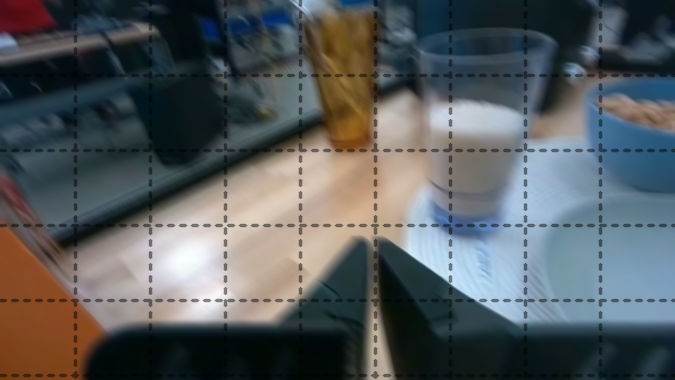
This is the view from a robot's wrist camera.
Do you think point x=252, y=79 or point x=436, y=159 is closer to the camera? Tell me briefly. It's point x=436, y=159.
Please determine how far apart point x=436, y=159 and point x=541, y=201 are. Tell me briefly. Straight line: 12.9 centimeters.
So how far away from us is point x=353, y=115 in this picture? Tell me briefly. 42.3 centimeters, roughly.
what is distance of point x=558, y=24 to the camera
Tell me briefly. Point x=558, y=24 sits about 42.4 centimeters away.
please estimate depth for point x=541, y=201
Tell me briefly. Close to 31.4 centimeters.
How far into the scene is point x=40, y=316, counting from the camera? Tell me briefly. Estimated at 13.3 centimeters.
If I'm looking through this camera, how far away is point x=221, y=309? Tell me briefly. The camera is 25.2 centimeters from point x=221, y=309.
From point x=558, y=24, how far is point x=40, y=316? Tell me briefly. I get 55.2 centimeters.
